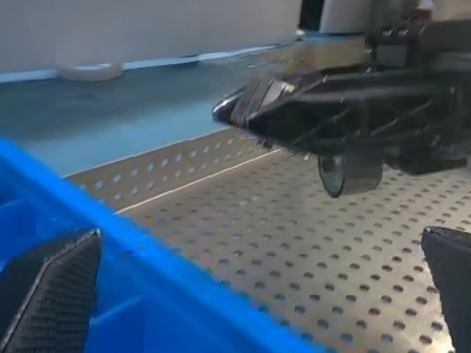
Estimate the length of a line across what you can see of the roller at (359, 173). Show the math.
Physical span: about 2.9 cm
Edges: (321, 177), (382, 171)
Span in pixels = sqrt((382 - 321)^2 + (177 - 171)^2) = 61 px
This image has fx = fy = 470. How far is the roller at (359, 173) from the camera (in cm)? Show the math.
Depth = focal length * physical span / span in pixels = 470 * 2.9 / 61 = 22.3 cm
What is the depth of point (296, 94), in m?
0.153
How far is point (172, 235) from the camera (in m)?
0.322
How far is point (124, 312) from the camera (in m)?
0.195
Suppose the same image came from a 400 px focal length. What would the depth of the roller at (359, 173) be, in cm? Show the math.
Depth = focal length * physical span / span in pixels = 400 * 2.9 / 61 = 19.0 cm
